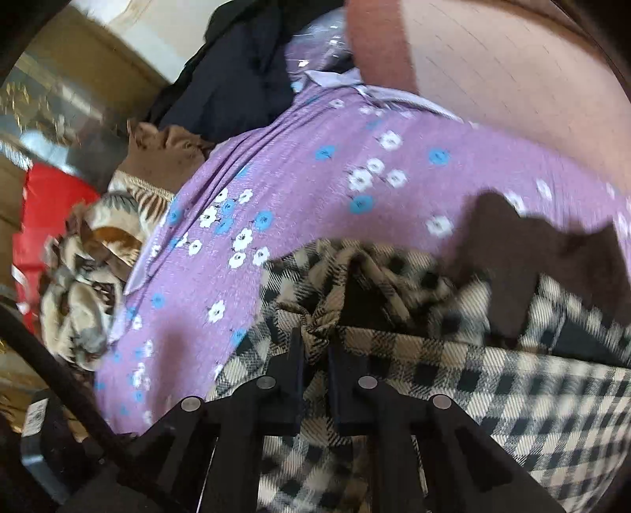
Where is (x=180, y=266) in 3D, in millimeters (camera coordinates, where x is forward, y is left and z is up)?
(300, 180, 8)

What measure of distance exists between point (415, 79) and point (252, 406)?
35.2cm

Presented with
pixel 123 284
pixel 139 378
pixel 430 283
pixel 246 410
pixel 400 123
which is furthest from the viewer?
pixel 123 284

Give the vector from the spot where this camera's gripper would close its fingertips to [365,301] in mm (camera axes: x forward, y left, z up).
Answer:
(19, -32, 19)

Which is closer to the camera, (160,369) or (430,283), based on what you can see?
(430,283)

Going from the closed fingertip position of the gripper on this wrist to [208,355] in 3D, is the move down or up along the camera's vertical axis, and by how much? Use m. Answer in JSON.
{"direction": "down", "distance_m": 0.053}

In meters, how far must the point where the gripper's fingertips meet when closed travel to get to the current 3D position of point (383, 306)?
0.05

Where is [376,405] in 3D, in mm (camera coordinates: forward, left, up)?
(68, -21, -43)

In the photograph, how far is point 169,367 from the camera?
0.847ft

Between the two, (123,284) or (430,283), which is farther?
(123,284)

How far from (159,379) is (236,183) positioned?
0.933ft

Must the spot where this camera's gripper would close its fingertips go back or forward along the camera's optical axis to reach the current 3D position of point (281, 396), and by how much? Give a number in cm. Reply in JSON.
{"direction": "back", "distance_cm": 5.4}

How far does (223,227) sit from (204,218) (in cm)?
4.2

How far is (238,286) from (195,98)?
334 mm

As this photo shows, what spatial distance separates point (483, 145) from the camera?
0.18 m

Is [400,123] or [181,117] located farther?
[181,117]

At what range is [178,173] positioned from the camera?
34.8cm

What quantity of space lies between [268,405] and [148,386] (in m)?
0.32

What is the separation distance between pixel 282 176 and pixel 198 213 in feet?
0.44

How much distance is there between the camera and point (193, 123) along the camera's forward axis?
0.30 metres

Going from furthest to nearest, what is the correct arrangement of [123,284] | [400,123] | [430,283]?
[123,284] → [400,123] → [430,283]

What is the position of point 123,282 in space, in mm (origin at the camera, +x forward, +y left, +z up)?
(337, 333, -17)

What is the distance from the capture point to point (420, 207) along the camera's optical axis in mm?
194

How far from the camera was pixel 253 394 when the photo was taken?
73 millimetres

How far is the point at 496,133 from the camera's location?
182 mm

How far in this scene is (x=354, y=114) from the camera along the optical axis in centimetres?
26.8

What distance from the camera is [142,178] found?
1.142ft
